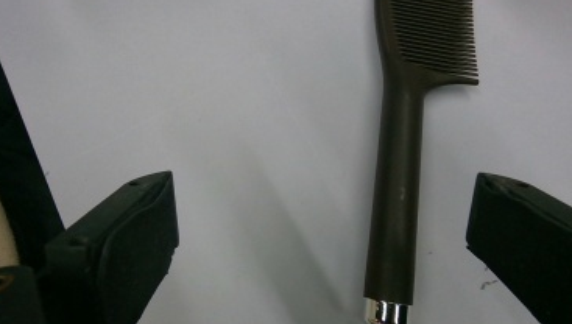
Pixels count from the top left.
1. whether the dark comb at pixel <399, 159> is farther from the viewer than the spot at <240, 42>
no
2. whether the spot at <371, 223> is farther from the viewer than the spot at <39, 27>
no
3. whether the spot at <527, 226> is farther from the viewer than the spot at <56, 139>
no
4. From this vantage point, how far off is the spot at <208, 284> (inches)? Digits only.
5.9
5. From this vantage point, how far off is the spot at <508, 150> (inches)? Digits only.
6.1
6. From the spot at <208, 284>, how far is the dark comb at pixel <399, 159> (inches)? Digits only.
3.9
